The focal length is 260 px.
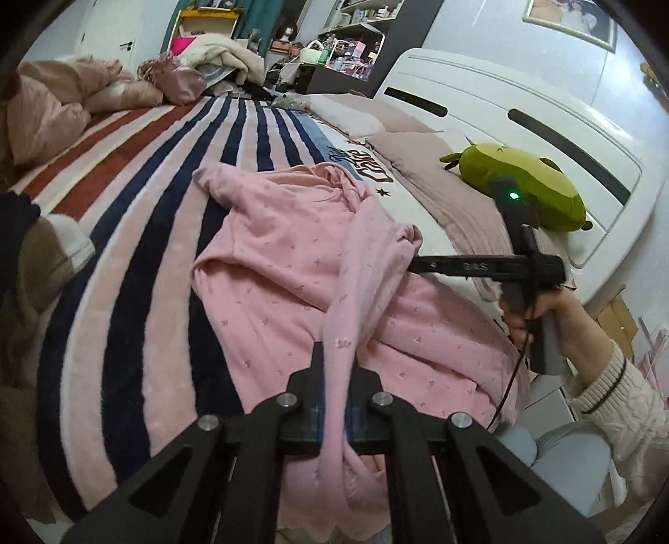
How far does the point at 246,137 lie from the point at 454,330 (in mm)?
626

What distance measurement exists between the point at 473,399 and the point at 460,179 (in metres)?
0.58

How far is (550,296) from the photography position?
0.630 ft

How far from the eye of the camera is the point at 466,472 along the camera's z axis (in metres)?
0.05

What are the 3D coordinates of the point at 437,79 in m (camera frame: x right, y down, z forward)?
(0.508, -0.996, 0.885)

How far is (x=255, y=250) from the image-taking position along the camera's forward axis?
0.23m

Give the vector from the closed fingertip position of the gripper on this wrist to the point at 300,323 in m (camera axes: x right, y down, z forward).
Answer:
(-0.025, -0.004, 0.064)

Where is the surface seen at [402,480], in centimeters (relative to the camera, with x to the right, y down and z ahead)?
(1.6, 4.7, 4.7)

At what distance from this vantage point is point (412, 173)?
585 mm

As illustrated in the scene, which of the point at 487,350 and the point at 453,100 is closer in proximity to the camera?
the point at 487,350

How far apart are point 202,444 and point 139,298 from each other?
171 mm

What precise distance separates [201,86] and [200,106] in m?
0.12

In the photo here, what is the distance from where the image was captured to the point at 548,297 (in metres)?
0.19

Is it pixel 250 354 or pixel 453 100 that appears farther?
pixel 453 100

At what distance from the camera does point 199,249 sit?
0.23 m

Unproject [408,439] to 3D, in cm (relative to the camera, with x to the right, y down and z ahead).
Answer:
(2.1, 4.4, 6.0)

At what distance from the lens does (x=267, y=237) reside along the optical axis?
0.24 meters

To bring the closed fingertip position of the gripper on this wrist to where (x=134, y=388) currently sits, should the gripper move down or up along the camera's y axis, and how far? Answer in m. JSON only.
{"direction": "down", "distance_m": 0.035}

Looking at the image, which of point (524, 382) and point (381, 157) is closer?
point (524, 382)

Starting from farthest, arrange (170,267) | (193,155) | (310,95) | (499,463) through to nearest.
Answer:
(310,95) → (193,155) → (170,267) → (499,463)

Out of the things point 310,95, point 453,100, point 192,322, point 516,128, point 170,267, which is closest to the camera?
point 192,322

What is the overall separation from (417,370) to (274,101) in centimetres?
130.5

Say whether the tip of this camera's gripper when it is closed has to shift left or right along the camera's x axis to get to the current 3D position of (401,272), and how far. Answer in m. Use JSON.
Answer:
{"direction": "right", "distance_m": 0.065}

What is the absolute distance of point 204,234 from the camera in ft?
0.82

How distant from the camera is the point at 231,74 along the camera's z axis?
122.7 cm

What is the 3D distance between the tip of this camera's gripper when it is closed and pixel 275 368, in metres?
0.05

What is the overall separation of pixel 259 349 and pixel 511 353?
0.28m
